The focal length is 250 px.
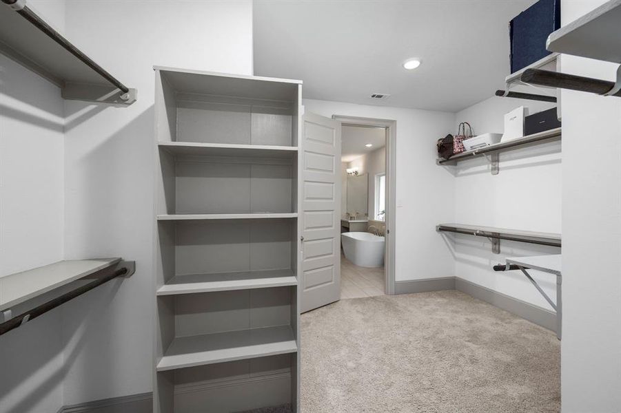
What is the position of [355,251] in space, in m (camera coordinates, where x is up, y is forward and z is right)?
(-0.95, 5.17, 0.94)

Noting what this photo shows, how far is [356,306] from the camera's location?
120 inches

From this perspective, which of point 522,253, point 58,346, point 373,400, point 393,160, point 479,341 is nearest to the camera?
point 58,346

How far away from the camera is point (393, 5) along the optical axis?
1653 mm

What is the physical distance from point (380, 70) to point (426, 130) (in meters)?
1.50

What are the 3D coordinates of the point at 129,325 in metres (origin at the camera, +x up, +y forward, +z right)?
(-0.68, 1.41, -1.04)

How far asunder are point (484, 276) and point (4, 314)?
4034 mm

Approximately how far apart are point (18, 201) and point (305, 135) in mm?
2201

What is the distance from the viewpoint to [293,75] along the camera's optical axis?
261 cm

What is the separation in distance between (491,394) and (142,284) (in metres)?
2.32

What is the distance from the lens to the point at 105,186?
1.38 metres

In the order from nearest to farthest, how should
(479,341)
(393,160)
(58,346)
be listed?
1. (58,346)
2. (479,341)
3. (393,160)

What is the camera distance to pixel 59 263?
1.25 meters

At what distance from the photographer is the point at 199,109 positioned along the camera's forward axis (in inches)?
58.2

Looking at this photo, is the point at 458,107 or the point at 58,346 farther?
the point at 458,107

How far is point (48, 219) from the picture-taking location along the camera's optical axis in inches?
48.3

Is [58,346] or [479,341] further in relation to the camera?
[479,341]

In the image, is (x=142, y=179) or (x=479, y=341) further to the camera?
(x=479, y=341)

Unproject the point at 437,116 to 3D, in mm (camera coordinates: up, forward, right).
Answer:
(1324, 3609, 1867)

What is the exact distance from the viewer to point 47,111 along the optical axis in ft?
4.00

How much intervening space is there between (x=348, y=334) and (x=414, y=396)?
2.76 ft

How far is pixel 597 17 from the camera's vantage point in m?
0.46

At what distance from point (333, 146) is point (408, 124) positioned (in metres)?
1.27
